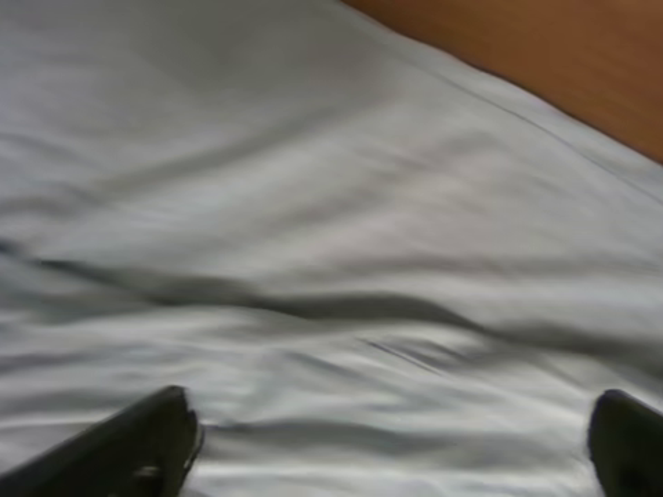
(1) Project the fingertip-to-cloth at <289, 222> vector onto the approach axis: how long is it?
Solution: About 12.4 centimetres
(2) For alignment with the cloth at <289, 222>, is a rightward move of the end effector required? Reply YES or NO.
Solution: NO
